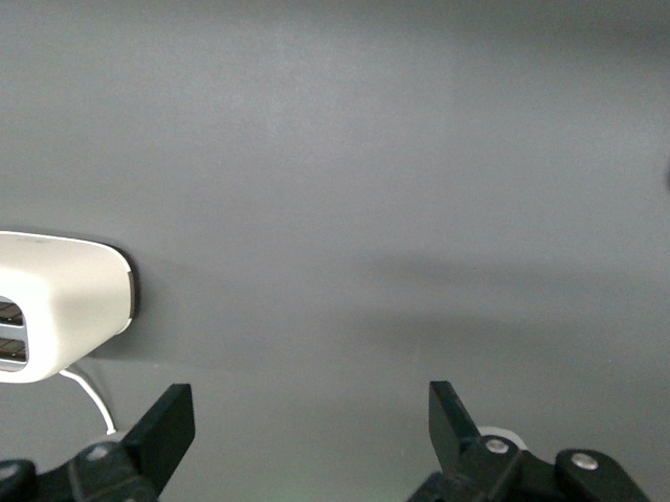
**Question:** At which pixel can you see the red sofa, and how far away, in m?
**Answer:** I can't answer that: there isn't a red sofa in the photo.

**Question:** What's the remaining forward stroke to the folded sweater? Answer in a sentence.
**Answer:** I don't see any folded sweater in this image.

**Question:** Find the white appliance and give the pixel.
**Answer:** (59, 303)

